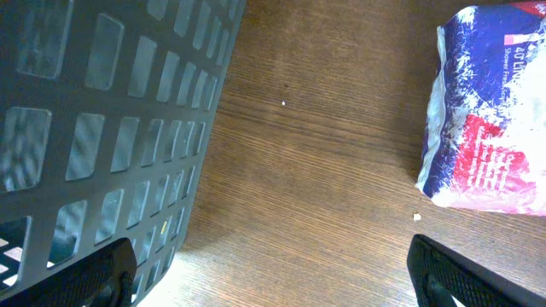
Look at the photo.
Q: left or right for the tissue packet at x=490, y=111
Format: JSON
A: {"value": "right"}
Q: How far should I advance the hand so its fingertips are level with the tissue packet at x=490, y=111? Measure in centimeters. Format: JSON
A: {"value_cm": 9.4}
